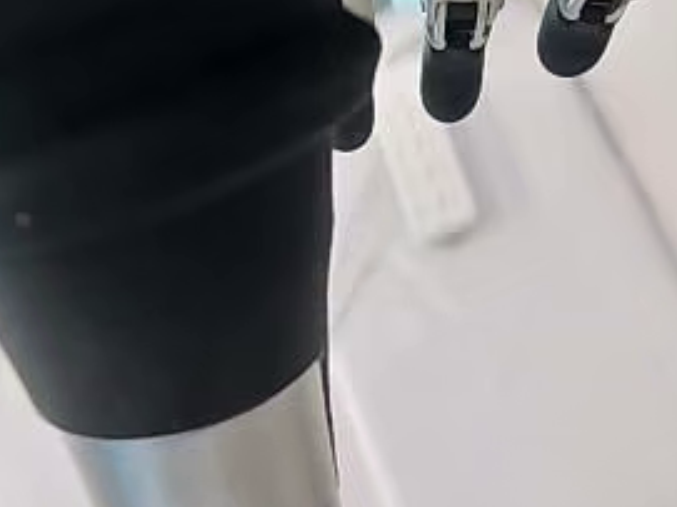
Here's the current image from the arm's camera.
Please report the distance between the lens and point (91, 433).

Approx. 0.064 metres

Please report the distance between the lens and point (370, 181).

Approx. 0.956 metres

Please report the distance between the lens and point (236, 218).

Approx. 0.059 metres

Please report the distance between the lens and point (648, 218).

Approx. 0.733 metres

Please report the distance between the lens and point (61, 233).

Approx. 0.055 metres

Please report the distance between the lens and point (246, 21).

Approx. 0.057 metres

